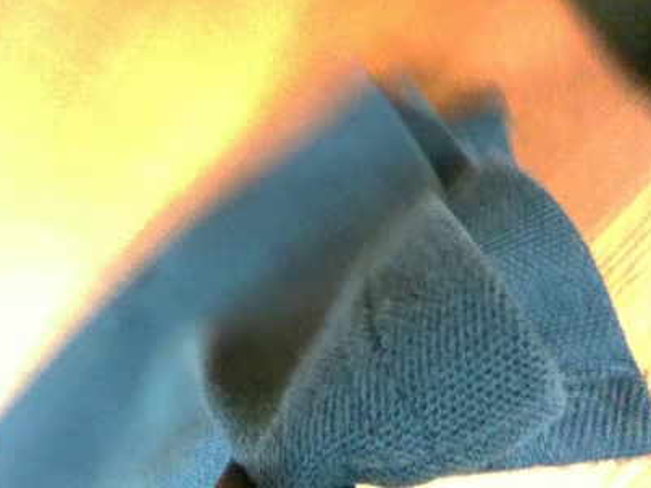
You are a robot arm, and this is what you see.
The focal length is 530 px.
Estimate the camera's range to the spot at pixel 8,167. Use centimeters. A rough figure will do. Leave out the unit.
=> 34
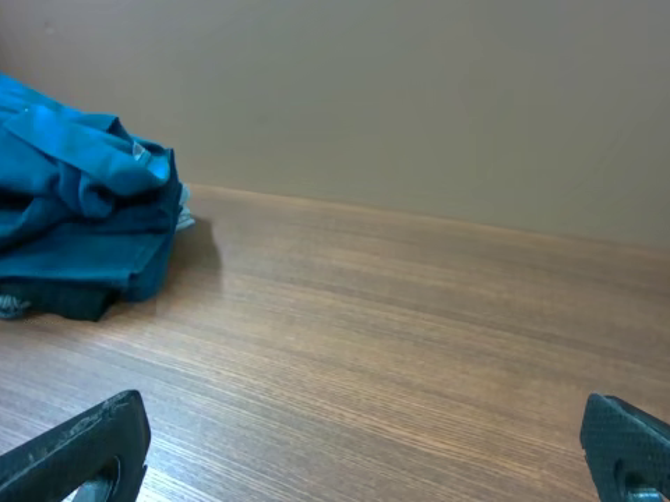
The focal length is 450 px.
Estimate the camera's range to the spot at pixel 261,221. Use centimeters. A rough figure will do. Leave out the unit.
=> 65
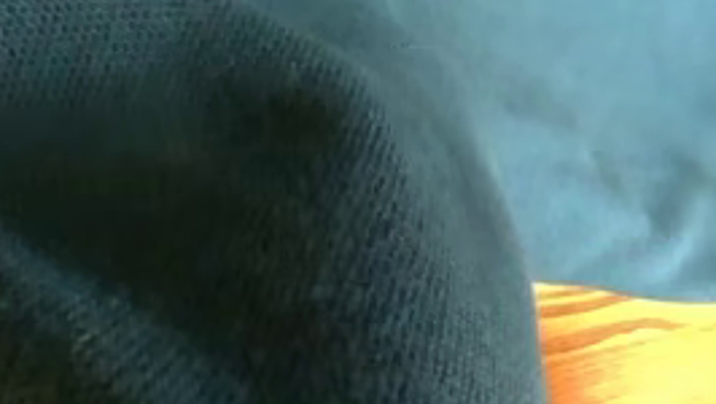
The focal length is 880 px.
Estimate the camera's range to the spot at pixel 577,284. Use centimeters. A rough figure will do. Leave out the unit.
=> 34
